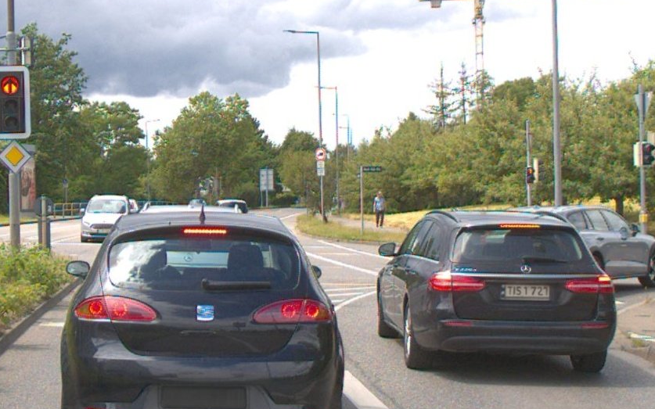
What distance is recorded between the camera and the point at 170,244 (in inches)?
350

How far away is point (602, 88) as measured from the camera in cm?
5264

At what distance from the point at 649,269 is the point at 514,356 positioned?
42.2 ft

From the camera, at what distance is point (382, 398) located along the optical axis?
1030 cm

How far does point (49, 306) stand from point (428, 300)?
775 cm

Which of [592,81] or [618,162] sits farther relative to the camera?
[592,81]

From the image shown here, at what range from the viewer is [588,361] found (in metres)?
12.2

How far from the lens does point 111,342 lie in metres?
7.35

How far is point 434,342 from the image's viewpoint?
11303mm

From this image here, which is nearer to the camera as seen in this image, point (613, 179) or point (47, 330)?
point (47, 330)

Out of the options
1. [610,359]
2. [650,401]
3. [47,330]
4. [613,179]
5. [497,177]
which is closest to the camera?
[650,401]

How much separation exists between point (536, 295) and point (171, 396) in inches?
192

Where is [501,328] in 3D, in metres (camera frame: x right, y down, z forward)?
(1.47, 1.01, 11.07)

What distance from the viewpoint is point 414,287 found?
479 inches

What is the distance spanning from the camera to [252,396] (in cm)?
716

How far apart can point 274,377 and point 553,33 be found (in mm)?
28553

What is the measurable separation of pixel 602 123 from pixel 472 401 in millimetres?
41870

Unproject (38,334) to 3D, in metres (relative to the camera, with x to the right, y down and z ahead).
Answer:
(-3.30, 1.42, 14.26)

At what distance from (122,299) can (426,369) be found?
5189 mm

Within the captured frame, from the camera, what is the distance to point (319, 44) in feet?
228

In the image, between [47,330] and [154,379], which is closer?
[154,379]

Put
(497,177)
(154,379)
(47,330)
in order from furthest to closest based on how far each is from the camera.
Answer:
(497,177) > (47,330) > (154,379)

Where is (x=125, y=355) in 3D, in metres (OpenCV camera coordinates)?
(-1.14, 0.81, 7.07)
